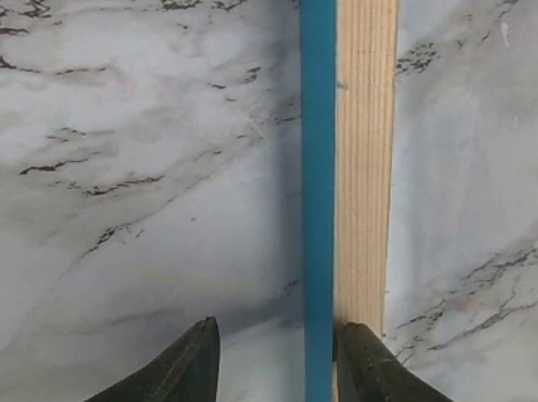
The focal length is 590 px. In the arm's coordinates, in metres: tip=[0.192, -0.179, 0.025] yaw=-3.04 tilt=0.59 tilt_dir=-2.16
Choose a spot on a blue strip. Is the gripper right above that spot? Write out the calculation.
Blue strip: pixel (318, 34)
Spot straight below the gripper: (261, 310)
Offset right in the picture ≈ 0.012 m
Offset up in the picture ≈ 0.072 m
Picture right, in the arm's axes = (cos(yaw), sin(yaw)) = (cos(-3.04), sin(-3.04)) = (-0.995, -0.101)
Picture up, in the arm's axes = (-sin(yaw), cos(yaw)) = (0.101, -0.995)
Move = offset right × picture right + offset up × picture up = 0.012 × (-0.995, -0.101) + 0.072 × (0.101, -0.995) = (-0.005, -0.073) m
Target = tip + move = (0.192, -0.179) + (-0.005, -0.073) = (0.187, -0.252) m
Distance to move = √((-0.005)² + (-0.073)²) = 0.073 m
Lined up (within 0.02 m)? 0.073 ≥ 0.02, so no
